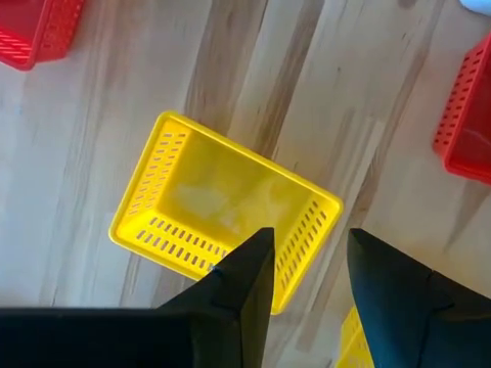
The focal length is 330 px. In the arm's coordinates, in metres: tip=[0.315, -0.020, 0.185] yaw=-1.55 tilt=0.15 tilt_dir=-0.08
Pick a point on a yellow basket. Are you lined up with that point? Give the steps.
Yellow basket: pixel (223, 209)
Where the gripper would land: (295, 164)
Gap right in the image ≈ -0.068 m
Gap up in the image ≈ -0.043 m
Image right, in the arm's axes = (cos(yaw), sin(yaw)) = (cos(-1.55), sin(-1.55)) = (0.021, -1.000)
Image up, in the arm's axes = (-sin(yaw), cos(yaw)) = (1.000, 0.021)
Move = gap right · image right + gap up · image up = -0.068 · (0.021, -1.000) + (-0.043) · (1.000, 0.021) = (-0.044, 0.067) m
New position = tip + move = (0.315, -0.020) + (-0.044, 0.067) = (0.271, 0.047) m
Distance to move = √((-0.044)² + 0.067²) = 0.080 m
Lined up (within 0.02 m)? 0.080 ≥ 0.02, so no
